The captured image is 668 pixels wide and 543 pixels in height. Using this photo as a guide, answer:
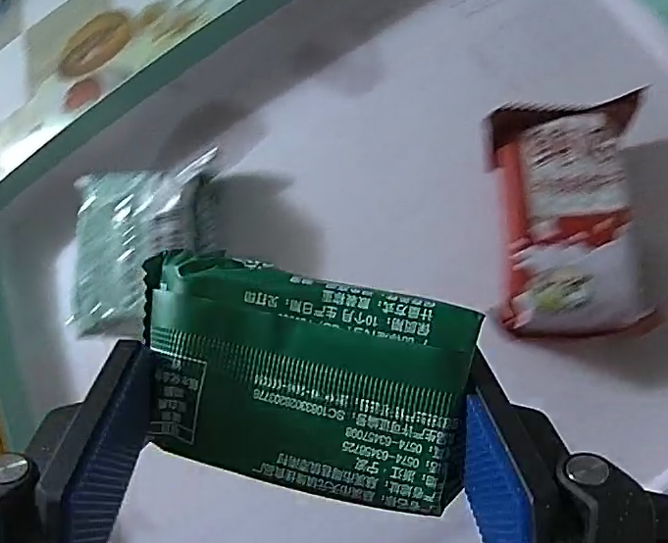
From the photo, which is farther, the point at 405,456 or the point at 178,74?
the point at 178,74

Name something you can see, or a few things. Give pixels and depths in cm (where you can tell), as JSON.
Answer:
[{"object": "pale green packet", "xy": [131, 248]}, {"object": "dark green packet", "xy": [313, 395], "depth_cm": 10.6}, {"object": "red-and-white packet", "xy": [573, 228], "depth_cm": 16.8}]

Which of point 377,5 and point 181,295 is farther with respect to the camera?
point 377,5

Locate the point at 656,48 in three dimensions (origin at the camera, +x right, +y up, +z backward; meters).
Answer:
(0.126, 0.080, -0.196)

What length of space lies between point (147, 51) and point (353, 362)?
23.4cm

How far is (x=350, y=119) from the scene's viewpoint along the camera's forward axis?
23.0cm

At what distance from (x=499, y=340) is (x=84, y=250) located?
0.510 ft

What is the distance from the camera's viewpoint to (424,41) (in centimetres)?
22.9

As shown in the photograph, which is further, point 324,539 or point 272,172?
point 272,172

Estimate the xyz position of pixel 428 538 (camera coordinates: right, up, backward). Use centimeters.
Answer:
(3.2, -8.9, -18.5)

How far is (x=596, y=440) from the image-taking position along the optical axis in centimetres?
17.6

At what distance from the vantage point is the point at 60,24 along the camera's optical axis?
309mm

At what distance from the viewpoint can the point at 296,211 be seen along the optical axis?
227mm

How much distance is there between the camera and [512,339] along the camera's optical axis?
0.19m

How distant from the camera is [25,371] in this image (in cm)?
23.4

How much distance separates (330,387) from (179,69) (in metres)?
0.18

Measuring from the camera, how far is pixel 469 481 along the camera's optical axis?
102mm

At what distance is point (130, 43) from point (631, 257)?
25.4 cm
